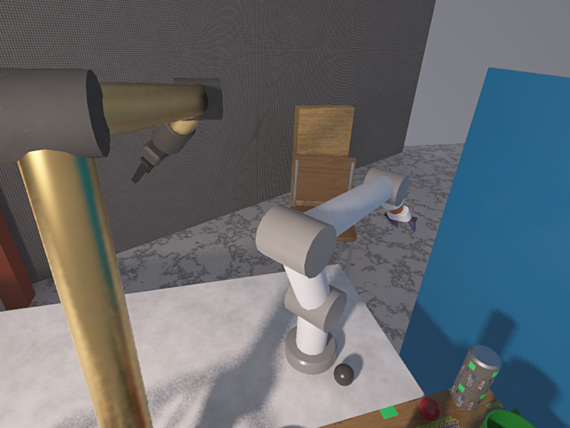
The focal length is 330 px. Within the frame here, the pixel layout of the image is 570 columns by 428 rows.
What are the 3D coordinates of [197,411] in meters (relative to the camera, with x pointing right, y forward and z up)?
(-0.164, 0.618, -0.371)

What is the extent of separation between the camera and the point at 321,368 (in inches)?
27.02

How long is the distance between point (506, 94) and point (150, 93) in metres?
0.845

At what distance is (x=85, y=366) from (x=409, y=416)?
0.579m

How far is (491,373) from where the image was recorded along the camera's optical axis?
578 millimetres

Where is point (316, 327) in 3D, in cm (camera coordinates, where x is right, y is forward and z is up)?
(6.3, 65.8, -22.7)

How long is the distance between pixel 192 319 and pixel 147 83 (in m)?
0.603

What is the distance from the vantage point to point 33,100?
221mm

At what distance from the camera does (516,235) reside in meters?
0.821

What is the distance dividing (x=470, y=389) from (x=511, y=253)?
39.7cm

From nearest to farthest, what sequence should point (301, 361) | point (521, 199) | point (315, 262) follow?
1. point (315, 262)
2. point (301, 361)
3. point (521, 199)

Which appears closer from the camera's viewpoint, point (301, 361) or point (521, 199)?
point (301, 361)

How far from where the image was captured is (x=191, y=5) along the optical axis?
2.253m

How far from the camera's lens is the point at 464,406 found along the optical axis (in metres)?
0.633

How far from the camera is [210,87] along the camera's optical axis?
20.65 inches

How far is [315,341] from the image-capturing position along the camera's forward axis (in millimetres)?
677

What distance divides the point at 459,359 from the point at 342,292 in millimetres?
687

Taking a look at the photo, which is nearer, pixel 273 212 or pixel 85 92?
pixel 85 92

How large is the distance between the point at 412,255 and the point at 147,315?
2.363 metres

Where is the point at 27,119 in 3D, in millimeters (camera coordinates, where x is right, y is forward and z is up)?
(-174, 222, 64)

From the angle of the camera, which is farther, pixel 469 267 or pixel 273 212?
pixel 469 267

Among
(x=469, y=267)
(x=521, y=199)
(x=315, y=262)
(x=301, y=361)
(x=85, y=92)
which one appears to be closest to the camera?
(x=85, y=92)

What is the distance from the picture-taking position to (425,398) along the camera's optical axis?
0.622 m
